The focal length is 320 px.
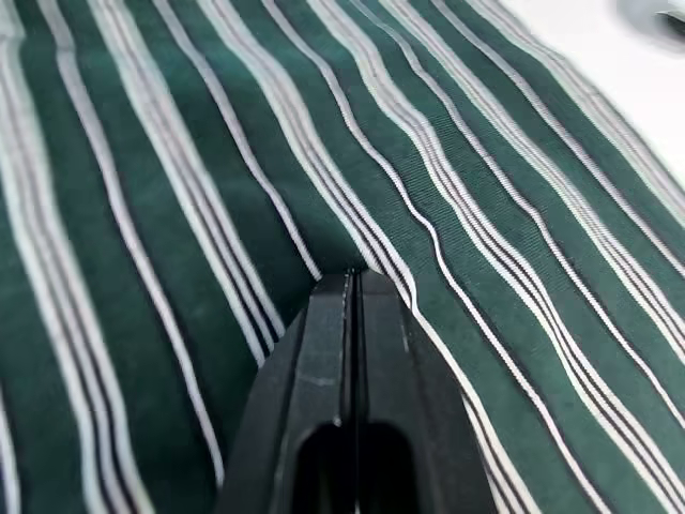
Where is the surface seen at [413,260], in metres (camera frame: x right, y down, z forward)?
(0.023, -0.004, 0.105)

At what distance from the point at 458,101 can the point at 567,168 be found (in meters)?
0.05

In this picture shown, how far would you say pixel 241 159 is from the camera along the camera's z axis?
0.10m

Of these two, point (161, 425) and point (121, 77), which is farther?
point (121, 77)

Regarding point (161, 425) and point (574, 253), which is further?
point (574, 253)

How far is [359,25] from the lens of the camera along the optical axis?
0.14m

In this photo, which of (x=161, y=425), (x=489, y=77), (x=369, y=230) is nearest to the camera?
(x=161, y=425)

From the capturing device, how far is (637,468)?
93mm

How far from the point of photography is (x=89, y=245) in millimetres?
86

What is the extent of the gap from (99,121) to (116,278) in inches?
2.11

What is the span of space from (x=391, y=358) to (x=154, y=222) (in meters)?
0.08

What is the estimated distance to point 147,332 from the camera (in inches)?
3.19

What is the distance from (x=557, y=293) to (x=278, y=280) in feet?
0.30

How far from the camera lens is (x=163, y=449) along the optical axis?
0.247 feet

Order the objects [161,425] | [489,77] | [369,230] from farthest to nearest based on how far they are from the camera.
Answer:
[489,77] → [369,230] → [161,425]

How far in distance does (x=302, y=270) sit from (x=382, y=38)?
4.65 inches

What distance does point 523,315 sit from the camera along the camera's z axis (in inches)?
4.10

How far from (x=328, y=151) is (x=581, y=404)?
4.48 inches

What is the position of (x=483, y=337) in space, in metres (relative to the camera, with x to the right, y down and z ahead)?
(0.043, 0.020, 0.100)

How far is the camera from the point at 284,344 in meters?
0.07

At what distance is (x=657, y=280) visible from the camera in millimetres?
115

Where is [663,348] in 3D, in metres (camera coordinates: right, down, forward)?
(0.106, 0.025, 0.106)

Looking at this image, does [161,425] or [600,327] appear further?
[600,327]
